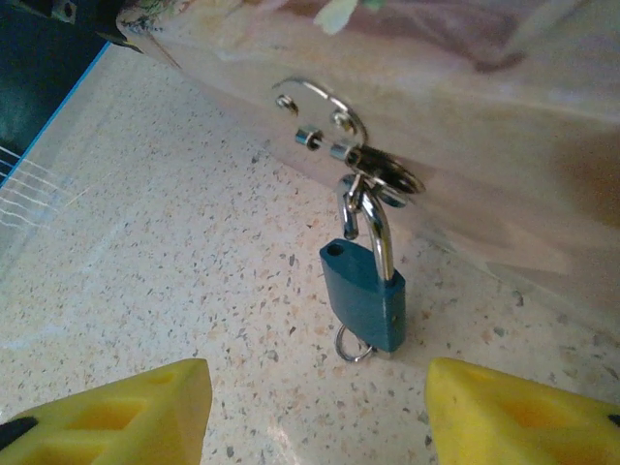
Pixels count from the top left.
- side offset from the gripper to the small blue padlock at (367, 295): 13 mm right
- offset from gripper axis to the metal hasp at (334, 131): 3 mm right and 57 mm up
- the metal hasp at (334, 131) distance to camera: 78 mm
- the small blue padlock at (367, 295) offset from the jaw tips along pointing direction: 12 mm
